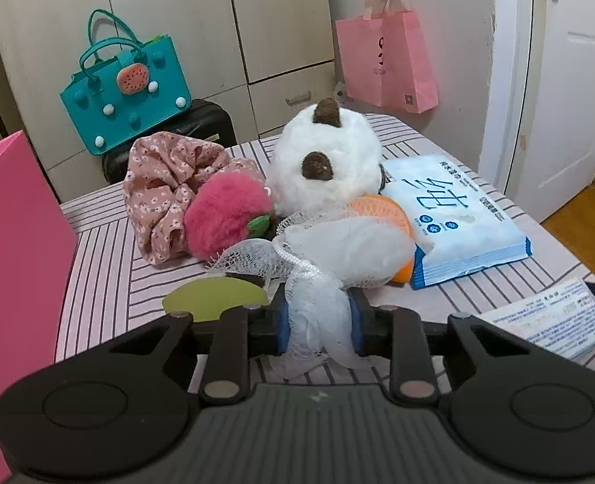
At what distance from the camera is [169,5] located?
702mm

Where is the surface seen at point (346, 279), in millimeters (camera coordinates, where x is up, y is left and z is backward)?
(-15, -19, -131)

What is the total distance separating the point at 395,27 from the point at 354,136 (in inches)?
26.98

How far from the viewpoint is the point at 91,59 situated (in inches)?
26.42

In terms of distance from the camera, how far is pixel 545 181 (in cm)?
85.6

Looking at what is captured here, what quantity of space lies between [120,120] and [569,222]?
1560mm

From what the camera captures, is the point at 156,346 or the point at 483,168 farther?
the point at 483,168

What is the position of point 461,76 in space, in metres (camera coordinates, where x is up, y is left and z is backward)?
(0.380, -0.379, -0.637)

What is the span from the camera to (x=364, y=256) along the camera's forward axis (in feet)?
0.42

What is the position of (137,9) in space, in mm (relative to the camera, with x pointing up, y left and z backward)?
(613, 449, -664)

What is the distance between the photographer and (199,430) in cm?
4.9

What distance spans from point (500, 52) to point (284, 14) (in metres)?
0.68

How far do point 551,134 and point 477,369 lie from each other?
1.01m

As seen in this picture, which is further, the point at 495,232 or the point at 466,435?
the point at 495,232

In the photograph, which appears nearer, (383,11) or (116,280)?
(116,280)

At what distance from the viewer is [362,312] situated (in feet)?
0.36

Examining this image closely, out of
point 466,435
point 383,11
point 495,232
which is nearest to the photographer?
point 466,435

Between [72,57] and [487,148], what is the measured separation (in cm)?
111.2

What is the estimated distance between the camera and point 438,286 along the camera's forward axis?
6.93 inches

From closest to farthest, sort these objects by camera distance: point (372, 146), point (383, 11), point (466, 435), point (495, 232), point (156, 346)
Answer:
1. point (466, 435)
2. point (156, 346)
3. point (495, 232)
4. point (372, 146)
5. point (383, 11)

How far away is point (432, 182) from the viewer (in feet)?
0.73

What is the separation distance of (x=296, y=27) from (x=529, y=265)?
41.44 inches

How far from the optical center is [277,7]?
2.815ft
